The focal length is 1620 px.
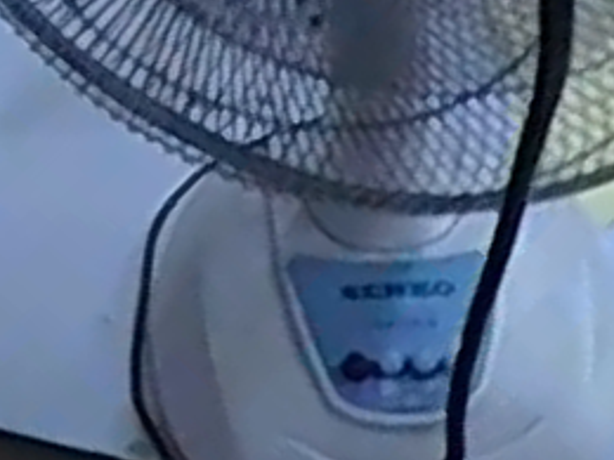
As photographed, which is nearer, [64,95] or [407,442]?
[407,442]

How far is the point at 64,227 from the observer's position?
1063 mm

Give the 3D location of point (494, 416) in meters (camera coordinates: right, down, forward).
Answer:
(0.098, 0.098, 0.858)

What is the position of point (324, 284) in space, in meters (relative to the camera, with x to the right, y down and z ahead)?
(0.010, 0.031, 0.918)

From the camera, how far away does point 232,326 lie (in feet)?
3.04

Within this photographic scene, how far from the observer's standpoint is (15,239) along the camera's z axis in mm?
1064

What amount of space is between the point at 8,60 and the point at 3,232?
115 mm

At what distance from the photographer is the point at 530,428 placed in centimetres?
85.9

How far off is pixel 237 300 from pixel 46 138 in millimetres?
194

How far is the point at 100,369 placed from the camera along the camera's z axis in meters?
1.09

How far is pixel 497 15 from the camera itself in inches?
29.77

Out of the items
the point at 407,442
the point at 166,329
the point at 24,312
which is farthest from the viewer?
the point at 24,312

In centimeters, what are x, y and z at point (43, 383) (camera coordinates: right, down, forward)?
(-17.8, 10.4, 108.9)

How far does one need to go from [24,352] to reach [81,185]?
0.13 m

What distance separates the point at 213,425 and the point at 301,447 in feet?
0.29

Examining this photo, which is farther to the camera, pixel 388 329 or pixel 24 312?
pixel 24 312

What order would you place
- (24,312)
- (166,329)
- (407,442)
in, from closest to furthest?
(407,442), (166,329), (24,312)

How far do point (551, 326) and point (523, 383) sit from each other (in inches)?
1.36

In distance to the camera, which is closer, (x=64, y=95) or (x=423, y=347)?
(x=423, y=347)

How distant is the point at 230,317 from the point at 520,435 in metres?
0.18

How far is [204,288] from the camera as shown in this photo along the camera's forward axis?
3.147 feet

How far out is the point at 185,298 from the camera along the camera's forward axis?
0.96m

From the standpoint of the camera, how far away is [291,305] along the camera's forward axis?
3.015ft
